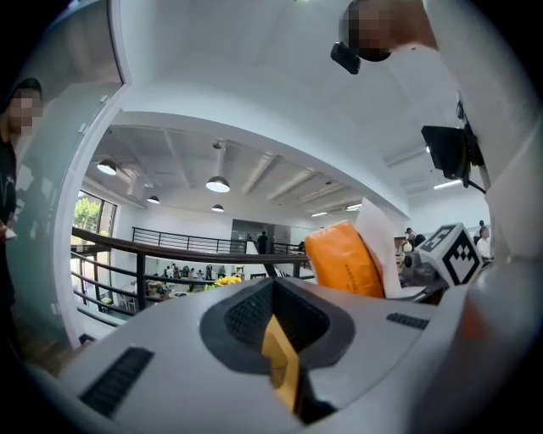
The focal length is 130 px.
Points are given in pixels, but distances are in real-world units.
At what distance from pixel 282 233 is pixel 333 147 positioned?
544.3 cm

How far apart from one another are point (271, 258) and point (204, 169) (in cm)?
450.3

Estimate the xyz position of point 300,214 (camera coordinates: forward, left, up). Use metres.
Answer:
(6.983, -1.645, 0.100)

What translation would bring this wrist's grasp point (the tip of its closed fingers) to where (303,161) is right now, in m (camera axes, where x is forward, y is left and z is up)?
(1.338, -0.380, 0.711)

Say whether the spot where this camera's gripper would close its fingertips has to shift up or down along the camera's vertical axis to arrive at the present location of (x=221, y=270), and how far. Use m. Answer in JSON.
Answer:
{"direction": "down", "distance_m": 2.594}

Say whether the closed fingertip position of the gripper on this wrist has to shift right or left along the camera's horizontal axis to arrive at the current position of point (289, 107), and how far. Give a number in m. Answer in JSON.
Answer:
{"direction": "right", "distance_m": 0.246}

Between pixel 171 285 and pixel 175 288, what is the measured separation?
233mm

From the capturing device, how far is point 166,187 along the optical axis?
190.34 inches

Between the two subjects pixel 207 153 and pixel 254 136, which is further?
pixel 207 153

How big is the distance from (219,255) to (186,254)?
0.236 metres

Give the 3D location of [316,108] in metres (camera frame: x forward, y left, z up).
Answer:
(1.720, -0.776, 1.833)

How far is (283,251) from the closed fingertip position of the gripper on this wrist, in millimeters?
6400

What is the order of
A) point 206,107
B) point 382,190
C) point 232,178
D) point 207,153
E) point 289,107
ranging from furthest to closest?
point 232,178 → point 207,153 → point 382,190 → point 289,107 → point 206,107

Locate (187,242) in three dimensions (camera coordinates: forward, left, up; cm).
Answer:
(513.3, 376.0, -122.7)

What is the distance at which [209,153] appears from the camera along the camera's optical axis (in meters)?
3.405

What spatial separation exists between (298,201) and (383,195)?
402.2 centimetres

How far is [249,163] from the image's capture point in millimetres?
4079

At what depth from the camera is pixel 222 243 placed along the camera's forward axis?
5.820m

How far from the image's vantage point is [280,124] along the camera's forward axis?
4.145 ft

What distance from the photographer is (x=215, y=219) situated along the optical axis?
572.8 cm

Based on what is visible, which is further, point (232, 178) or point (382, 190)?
point (232, 178)

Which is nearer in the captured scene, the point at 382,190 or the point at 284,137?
the point at 284,137

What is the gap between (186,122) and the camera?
0.890m

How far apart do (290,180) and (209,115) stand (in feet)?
14.221

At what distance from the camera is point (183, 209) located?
5.186 metres

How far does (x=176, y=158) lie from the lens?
320.3cm

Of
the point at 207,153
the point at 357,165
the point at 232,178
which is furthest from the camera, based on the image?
the point at 232,178
